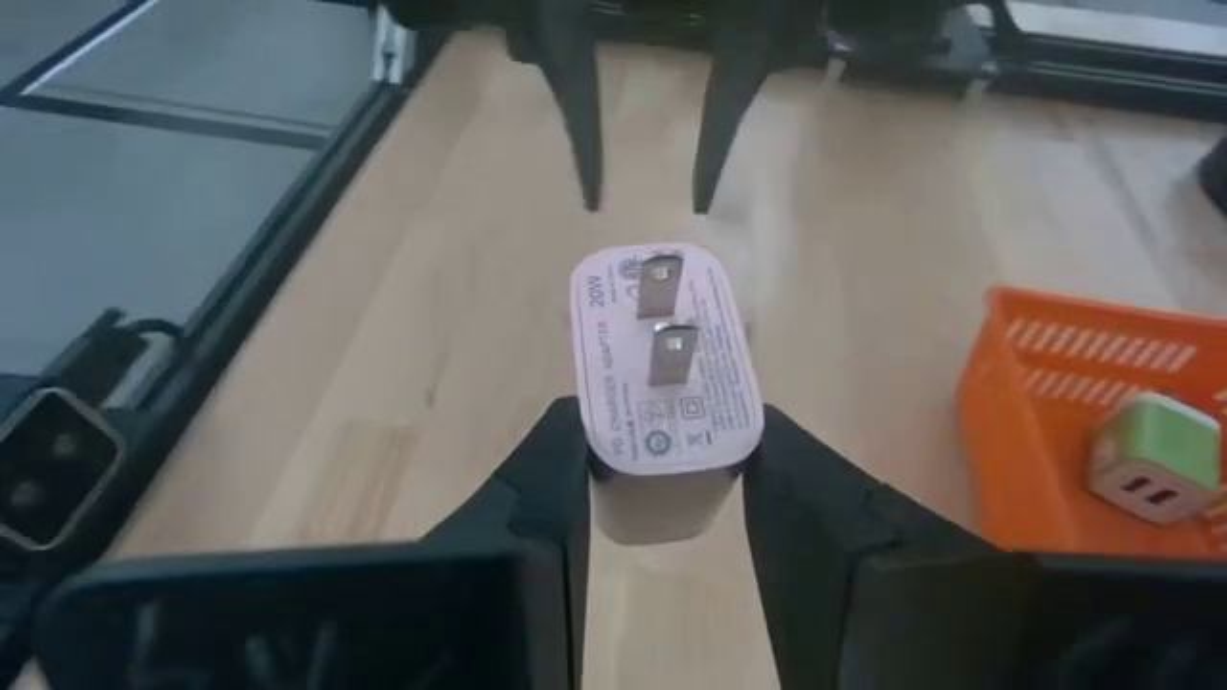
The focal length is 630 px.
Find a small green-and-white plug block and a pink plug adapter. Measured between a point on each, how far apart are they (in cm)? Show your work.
Small green-and-white plug block: pixel (1157, 470), depth ~ 23.9 cm
Pink plug adapter: pixel (671, 399), depth ~ 9.5 cm
Difference across the image ~ 20.5 cm
Depth difference = 23.9 - 9.5 = 14.4 cm
Total distance = sqrt(difference across the image**2 + depth difference**2) = sqrt(20.5**2 + 14.4**2) = 25.1 cm
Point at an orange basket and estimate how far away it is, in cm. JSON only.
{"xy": [1070, 353], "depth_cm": 26.8}
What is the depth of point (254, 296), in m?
0.295
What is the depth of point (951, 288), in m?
0.339
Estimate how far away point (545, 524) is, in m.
0.066
